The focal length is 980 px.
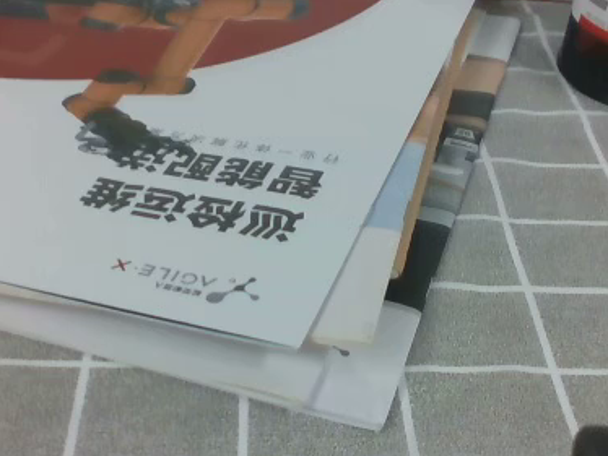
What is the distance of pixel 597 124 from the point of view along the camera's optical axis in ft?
1.403

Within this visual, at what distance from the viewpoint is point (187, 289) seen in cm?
30.1

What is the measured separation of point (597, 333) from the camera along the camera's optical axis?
0.321 metres

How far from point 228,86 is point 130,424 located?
174mm

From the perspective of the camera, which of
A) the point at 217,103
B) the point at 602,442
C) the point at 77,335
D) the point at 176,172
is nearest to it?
the point at 602,442

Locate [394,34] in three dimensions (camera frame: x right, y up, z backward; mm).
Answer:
(40, 86, -447)

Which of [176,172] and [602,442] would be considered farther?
[176,172]

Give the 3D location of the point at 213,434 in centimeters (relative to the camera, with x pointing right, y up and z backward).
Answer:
(-2.6, -5.9, -27.7)

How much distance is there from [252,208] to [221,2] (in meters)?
0.172

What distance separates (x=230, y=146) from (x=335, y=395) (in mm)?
120

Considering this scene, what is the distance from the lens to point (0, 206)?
336 millimetres

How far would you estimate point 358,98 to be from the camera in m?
0.400

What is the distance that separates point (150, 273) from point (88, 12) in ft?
0.660

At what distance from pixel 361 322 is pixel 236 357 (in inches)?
1.54

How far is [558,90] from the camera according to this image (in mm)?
449

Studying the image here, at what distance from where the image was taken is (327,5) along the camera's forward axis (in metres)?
0.474

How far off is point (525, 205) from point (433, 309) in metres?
0.074

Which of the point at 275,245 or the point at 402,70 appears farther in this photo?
the point at 402,70

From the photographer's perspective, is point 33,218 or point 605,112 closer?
point 33,218

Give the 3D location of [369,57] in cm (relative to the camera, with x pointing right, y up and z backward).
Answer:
(2.8, 7.3, -43.0)

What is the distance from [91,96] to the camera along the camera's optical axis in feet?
1.310

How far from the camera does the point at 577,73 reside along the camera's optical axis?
1.478 feet

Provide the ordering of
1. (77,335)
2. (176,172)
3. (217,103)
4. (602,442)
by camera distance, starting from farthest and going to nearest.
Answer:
(217,103) > (176,172) > (77,335) > (602,442)
